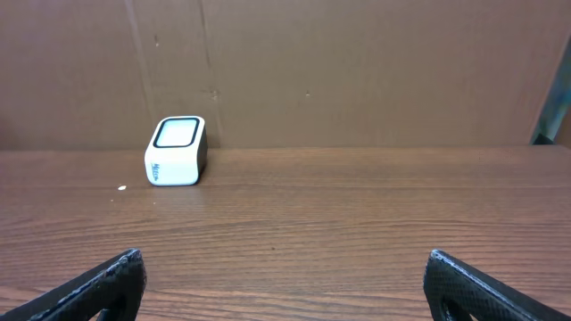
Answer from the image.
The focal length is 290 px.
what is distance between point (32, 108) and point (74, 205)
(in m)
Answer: Approximately 0.349 m.
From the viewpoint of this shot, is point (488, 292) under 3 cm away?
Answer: No.
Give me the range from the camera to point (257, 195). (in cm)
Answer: 47.0 cm, roughly.
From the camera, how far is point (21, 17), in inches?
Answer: Its depth is about 22.0 in.
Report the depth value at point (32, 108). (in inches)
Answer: Maybe 25.3 in.
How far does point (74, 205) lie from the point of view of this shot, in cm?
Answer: It's 45.9 cm away.
